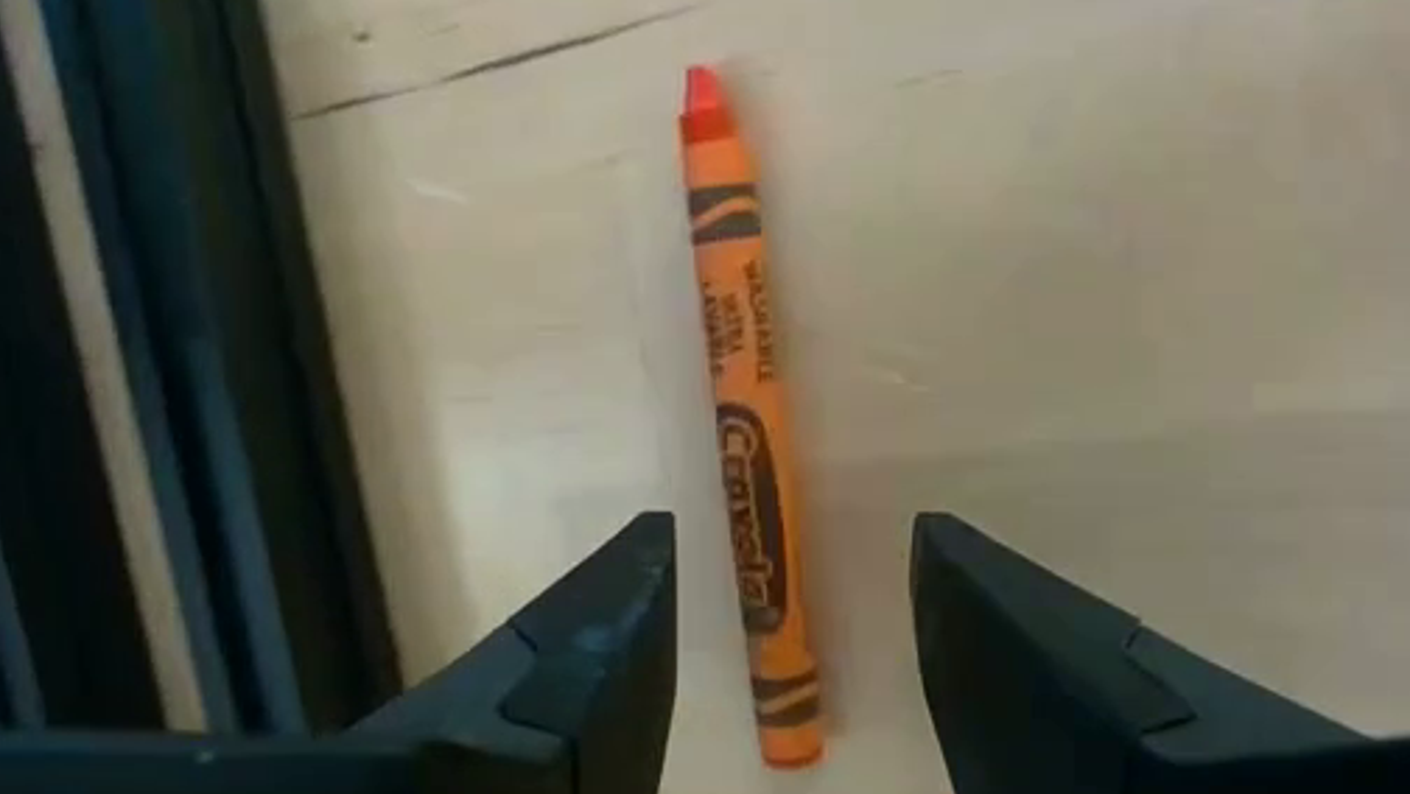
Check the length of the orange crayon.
3.4 inches
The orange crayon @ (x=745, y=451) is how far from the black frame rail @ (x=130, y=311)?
3.5 inches
